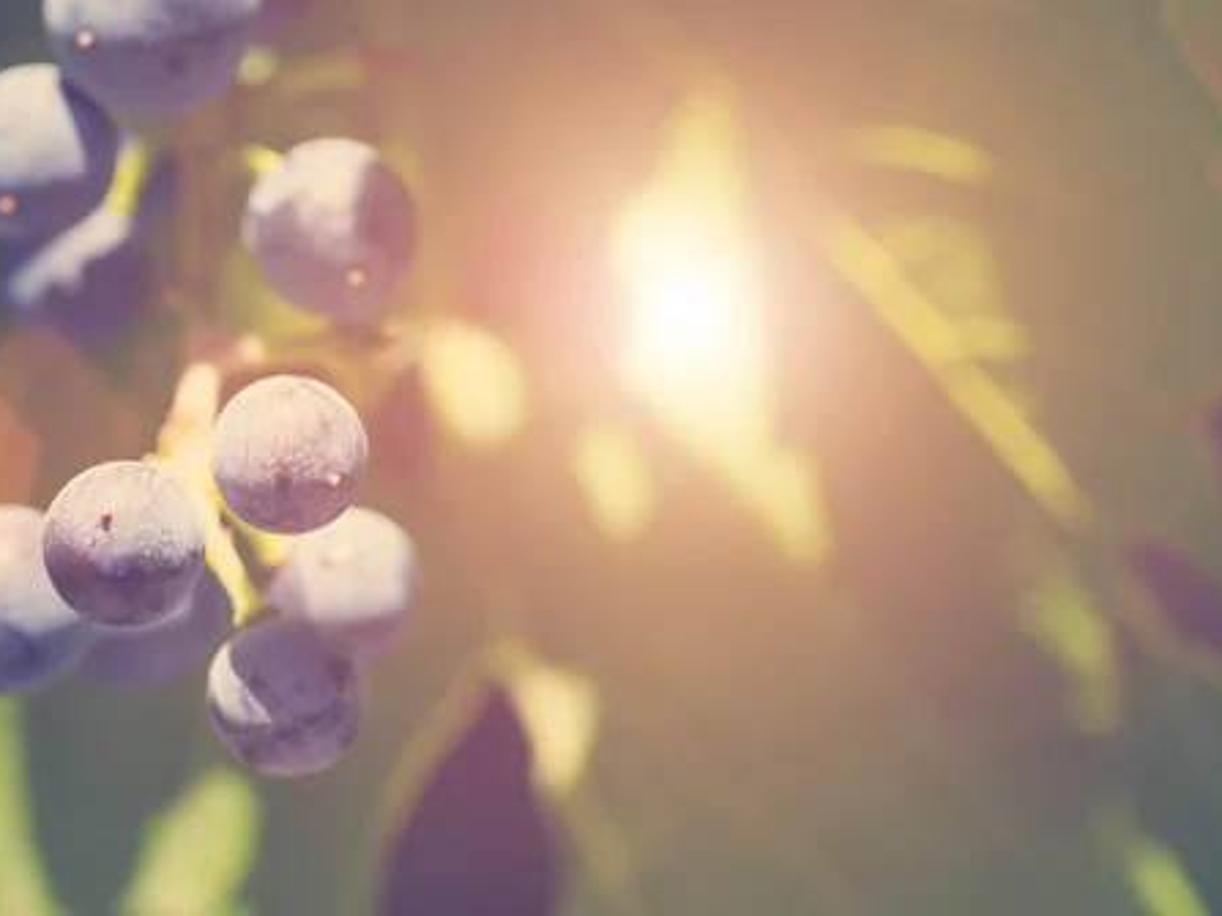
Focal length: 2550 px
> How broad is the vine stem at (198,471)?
That'd be about 3 mm.
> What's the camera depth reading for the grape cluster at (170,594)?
152 mm, roughly.
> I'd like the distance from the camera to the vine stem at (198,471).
162 mm or so.
